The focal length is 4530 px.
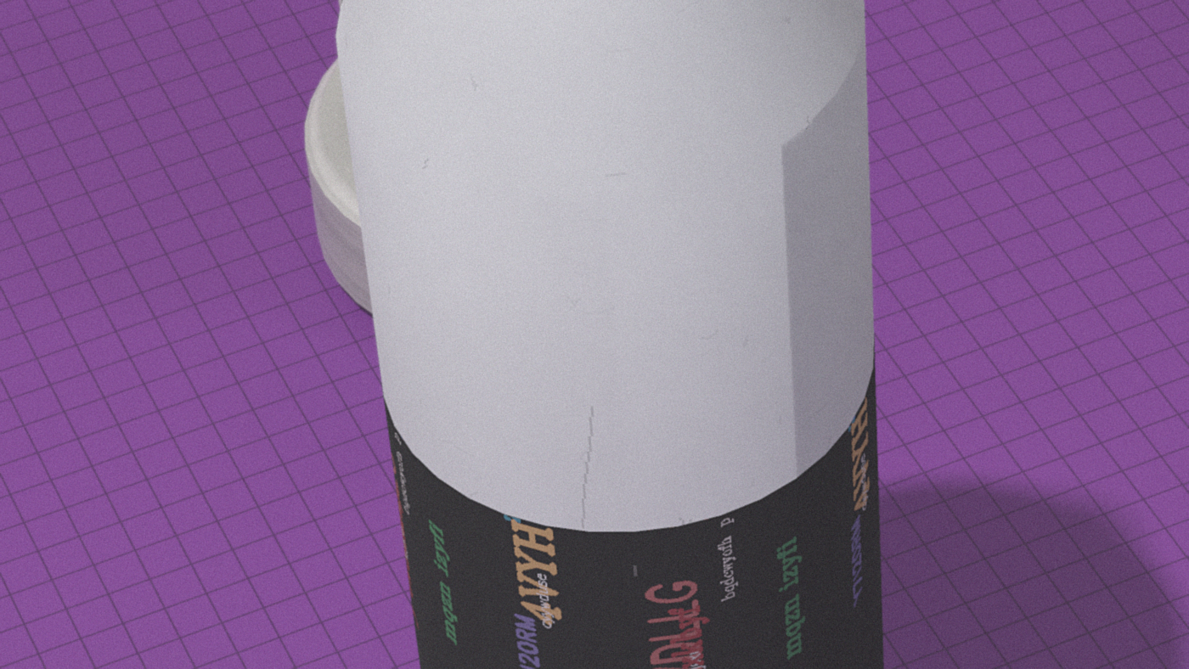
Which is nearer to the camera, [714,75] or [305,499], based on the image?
[714,75]

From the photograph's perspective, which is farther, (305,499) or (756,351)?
(305,499)

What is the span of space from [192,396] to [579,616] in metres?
0.25

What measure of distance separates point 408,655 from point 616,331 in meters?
0.24

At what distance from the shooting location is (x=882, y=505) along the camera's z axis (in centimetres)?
98.8

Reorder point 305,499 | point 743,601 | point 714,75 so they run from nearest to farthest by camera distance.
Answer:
point 714,75 < point 743,601 < point 305,499

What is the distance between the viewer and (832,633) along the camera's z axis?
0.82m

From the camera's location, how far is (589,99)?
71.6 centimetres

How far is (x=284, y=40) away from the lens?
1.11m

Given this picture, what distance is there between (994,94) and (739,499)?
327 millimetres

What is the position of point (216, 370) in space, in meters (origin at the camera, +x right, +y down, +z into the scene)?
(-0.086, 0.008, 1.032)

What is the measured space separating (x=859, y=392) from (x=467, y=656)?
88mm

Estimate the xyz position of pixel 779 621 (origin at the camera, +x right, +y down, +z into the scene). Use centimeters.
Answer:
(3.3, 5.1, 80.1)

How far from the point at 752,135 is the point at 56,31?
43.1cm

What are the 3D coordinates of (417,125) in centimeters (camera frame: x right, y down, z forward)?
(-2.9, -3.4, 72.9)

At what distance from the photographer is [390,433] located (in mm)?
805

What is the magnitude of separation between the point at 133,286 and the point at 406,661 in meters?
0.14

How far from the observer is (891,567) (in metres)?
0.97

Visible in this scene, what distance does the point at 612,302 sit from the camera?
736 mm

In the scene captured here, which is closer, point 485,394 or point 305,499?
point 485,394

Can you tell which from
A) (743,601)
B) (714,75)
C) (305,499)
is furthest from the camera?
(305,499)

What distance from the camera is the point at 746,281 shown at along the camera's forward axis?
742 millimetres

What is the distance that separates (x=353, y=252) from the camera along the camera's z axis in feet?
3.37
